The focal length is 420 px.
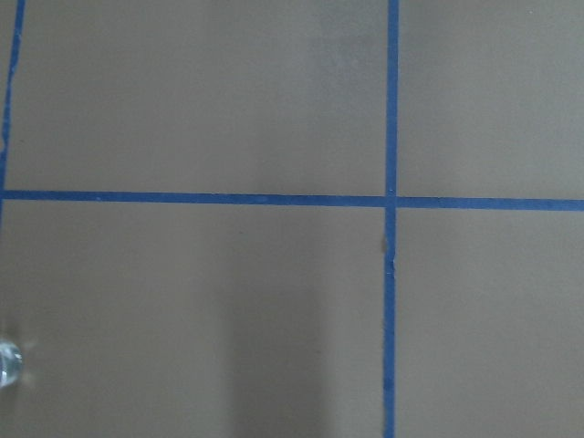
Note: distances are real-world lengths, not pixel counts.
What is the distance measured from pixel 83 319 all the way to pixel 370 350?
278mm

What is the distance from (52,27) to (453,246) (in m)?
0.468

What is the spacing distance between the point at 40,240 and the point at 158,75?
0.677ft

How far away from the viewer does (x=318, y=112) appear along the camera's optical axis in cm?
40.6

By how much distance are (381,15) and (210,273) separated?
29.8 cm

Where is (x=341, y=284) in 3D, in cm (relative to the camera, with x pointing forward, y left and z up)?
(38.8, -4.5, -6.1)

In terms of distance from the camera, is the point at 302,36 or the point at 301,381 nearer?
the point at 301,381

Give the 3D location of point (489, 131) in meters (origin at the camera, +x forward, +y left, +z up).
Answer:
(0.384, -0.179, 0.078)

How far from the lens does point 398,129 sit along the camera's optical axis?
39.5cm

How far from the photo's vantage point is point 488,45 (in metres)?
0.391

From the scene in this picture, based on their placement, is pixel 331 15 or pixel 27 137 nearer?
pixel 331 15

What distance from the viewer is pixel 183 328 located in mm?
401

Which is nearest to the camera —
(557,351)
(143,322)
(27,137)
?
(557,351)

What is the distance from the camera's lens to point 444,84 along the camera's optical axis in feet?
1.290

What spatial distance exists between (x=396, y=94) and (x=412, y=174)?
0.078 m

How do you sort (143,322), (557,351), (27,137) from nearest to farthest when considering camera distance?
1. (557,351)
2. (143,322)
3. (27,137)

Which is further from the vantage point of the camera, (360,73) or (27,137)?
(27,137)

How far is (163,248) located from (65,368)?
15.2cm

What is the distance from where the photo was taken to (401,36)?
15.84 inches

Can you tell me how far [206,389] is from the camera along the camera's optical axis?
0.394m

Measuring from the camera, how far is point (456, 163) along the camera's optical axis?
38.5cm

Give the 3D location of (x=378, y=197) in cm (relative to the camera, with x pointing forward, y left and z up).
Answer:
(39.1, -7.9, 1.9)

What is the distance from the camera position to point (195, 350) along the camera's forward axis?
398 mm
